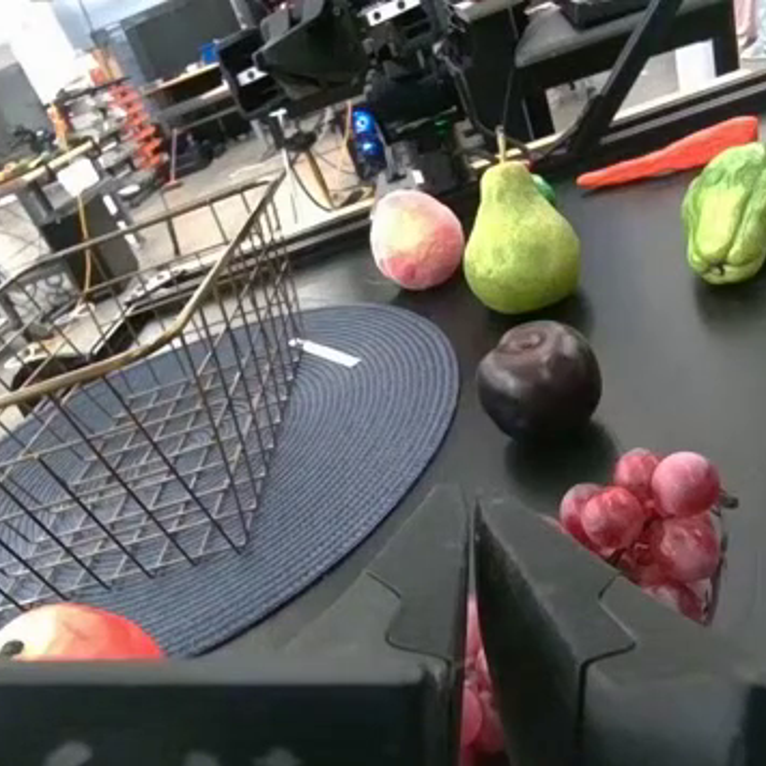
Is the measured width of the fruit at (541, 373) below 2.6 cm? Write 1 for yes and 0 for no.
0
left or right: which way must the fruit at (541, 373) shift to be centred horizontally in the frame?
Left
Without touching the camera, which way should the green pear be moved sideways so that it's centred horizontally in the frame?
Left
